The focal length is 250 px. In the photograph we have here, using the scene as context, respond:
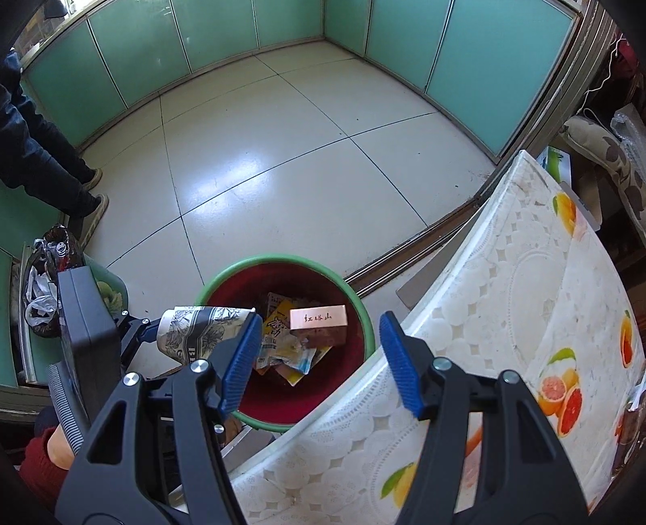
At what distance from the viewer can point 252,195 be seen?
67.5cm

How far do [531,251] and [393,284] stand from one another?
0.455 m

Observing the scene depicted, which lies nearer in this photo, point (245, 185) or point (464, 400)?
point (464, 400)

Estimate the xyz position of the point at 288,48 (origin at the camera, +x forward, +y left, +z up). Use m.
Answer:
(1.096, 0.195, 1.215)

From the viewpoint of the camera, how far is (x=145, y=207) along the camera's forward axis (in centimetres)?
66.9

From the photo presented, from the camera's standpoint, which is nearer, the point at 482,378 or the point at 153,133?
the point at 482,378

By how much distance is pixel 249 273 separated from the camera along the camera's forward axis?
337 mm

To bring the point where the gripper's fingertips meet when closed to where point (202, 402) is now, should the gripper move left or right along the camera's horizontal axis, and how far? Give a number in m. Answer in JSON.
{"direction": "left", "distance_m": 0.037}

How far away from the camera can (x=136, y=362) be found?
49.3 cm

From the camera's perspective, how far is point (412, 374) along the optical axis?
7.3 centimetres

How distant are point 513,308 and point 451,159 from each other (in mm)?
800

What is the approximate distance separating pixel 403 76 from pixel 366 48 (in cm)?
28.3

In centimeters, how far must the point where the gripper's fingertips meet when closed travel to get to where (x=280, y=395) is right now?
31.2

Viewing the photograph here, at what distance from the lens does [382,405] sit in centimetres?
10.2

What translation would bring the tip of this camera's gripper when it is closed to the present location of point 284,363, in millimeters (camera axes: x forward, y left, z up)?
(235, 60, -137)

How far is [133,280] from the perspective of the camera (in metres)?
0.575

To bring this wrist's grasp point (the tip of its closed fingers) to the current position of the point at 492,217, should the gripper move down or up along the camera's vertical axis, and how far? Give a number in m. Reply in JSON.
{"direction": "up", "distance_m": 0.061}

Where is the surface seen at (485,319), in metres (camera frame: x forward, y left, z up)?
(0.116, -0.093, -0.038)

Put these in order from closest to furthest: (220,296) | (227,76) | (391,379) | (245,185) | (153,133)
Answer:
(391,379) < (220,296) < (245,185) < (153,133) < (227,76)

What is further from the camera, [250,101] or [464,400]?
[250,101]

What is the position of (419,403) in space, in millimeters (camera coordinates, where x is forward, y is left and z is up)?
(63, -30, -47)

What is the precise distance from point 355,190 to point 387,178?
0.371 feet

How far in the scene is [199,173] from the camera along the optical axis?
0.713 metres

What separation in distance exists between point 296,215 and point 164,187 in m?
0.484

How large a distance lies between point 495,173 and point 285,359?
2.346 ft

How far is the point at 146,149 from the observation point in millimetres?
780

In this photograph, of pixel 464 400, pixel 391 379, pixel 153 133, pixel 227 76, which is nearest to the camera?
pixel 464 400
